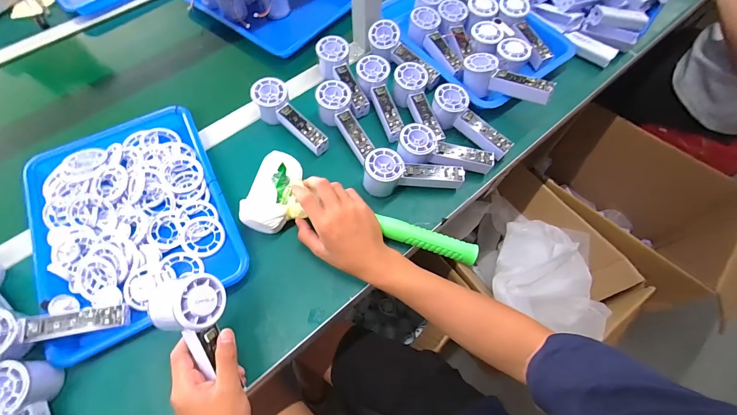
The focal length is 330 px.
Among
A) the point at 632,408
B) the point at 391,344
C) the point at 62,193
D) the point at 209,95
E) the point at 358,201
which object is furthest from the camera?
the point at 209,95

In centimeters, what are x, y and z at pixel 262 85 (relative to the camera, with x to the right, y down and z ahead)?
(-17.5, -20.0, 53.7)

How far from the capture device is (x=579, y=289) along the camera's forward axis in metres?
0.815

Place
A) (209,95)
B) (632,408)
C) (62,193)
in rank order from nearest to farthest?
1. (632,408)
2. (62,193)
3. (209,95)

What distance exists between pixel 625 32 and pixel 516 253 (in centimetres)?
52.2

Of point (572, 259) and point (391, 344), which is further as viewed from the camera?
point (572, 259)

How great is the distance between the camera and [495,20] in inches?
24.31

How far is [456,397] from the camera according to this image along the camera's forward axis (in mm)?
586

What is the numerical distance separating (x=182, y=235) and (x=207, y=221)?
0.039 m

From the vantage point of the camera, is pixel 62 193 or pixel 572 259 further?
pixel 572 259

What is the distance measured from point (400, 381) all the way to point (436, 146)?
465 millimetres

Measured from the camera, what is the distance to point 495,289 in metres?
0.752

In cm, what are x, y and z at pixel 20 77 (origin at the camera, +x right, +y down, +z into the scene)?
(-87.0, -32.5, 81.7)

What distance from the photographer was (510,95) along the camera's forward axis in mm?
554

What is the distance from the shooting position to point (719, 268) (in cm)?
92.7

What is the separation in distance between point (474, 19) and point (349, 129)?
34.9 centimetres

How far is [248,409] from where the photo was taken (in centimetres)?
35.6

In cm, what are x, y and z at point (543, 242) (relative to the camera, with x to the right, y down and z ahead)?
(46.1, 9.1, 85.9)

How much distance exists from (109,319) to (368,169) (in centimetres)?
37.8

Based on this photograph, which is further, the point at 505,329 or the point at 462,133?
the point at 462,133

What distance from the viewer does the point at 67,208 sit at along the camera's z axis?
1.561 ft

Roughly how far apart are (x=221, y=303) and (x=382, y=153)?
289mm

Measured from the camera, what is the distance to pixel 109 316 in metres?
0.402
